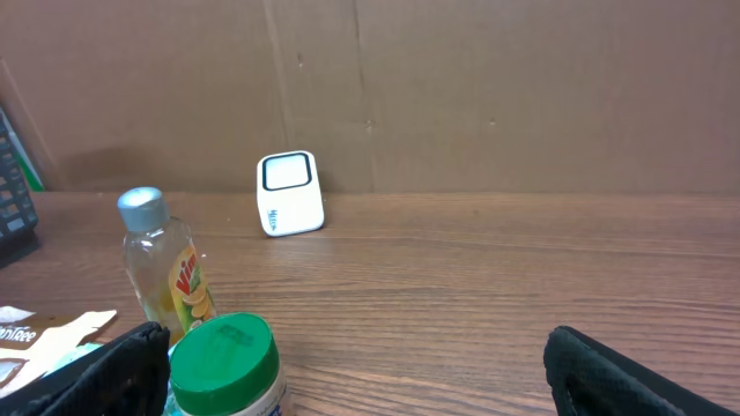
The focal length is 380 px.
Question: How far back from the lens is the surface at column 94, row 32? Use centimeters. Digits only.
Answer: 68.4

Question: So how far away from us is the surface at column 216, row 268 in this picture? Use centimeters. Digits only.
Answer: 48.3

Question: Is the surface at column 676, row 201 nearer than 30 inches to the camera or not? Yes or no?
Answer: Yes

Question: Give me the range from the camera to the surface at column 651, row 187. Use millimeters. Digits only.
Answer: 542

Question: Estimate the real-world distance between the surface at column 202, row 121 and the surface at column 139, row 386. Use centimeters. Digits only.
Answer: 69.1

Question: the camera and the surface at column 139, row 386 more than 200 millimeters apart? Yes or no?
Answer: No

